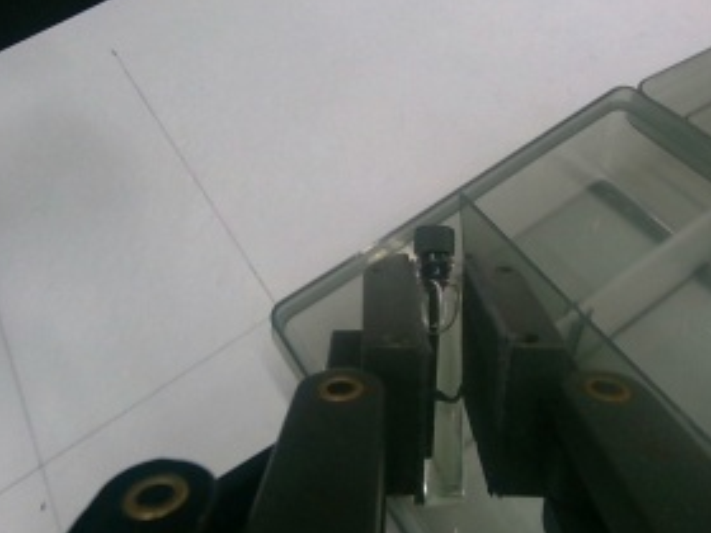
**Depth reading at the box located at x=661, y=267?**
Depth: 0.145 m.

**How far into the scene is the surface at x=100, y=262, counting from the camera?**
Roughly 0.226 m.

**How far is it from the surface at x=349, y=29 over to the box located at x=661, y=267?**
Best guess: 0.193 m.

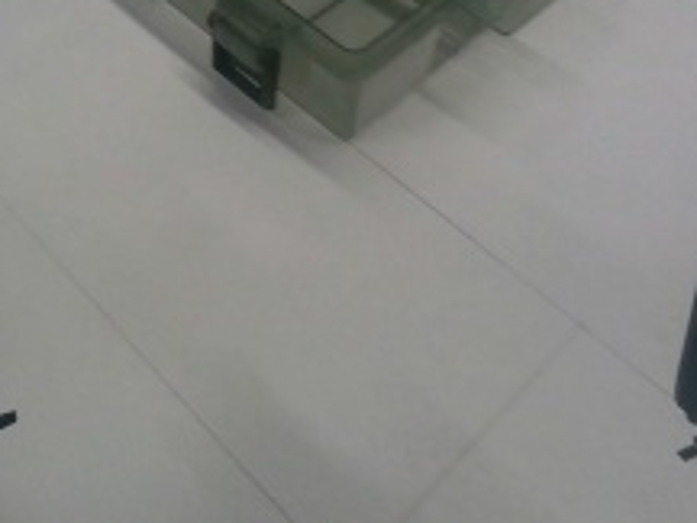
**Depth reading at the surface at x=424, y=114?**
Depth: 0.232 m.

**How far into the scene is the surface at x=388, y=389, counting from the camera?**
Roughly 0.191 m.

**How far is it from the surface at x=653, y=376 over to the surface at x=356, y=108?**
Best guess: 0.109 m.

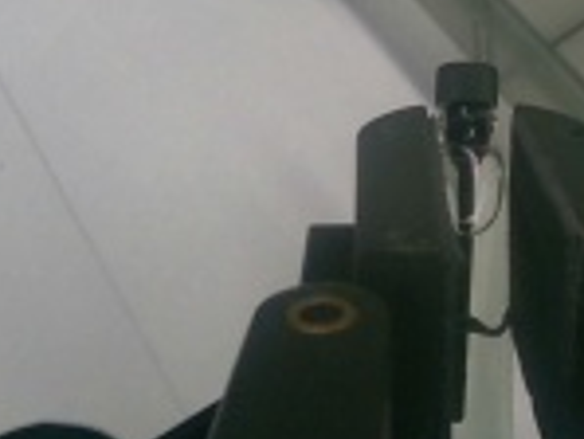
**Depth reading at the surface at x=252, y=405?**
Depth: 0.062 m.

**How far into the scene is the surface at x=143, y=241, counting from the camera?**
Roughly 0.190 m.

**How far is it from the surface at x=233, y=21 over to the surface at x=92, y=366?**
Best guess: 0.084 m.

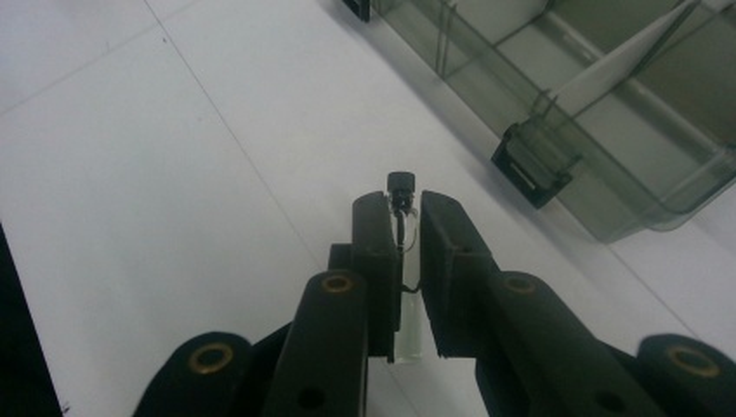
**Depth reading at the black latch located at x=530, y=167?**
Depth: 0.130 m.

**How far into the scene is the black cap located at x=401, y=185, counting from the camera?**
Roughly 0.093 m.

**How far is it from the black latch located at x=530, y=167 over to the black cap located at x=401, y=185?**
Best guess: 0.061 m.

